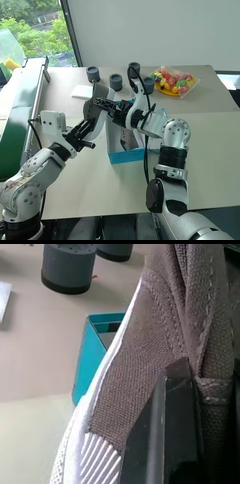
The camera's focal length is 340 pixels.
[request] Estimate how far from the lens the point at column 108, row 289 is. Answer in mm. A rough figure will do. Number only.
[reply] 492
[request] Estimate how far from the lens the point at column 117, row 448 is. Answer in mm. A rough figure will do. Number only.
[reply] 89
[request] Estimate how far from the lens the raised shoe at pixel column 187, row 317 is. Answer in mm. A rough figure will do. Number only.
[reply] 85
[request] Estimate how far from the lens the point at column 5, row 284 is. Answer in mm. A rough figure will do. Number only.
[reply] 428
